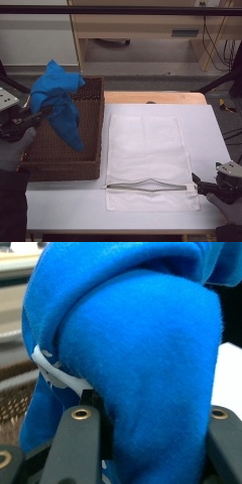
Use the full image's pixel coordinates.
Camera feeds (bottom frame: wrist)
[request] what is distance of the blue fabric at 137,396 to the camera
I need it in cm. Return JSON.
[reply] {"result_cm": 6.9}
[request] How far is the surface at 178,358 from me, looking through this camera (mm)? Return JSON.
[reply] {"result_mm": 65}
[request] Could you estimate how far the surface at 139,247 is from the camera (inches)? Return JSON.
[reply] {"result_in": 2.7}
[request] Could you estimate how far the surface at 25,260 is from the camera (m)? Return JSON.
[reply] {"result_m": 1.329}
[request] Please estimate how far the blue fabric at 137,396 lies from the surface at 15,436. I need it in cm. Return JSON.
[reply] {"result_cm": 40.9}
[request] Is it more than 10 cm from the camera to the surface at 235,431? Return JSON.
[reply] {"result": false}
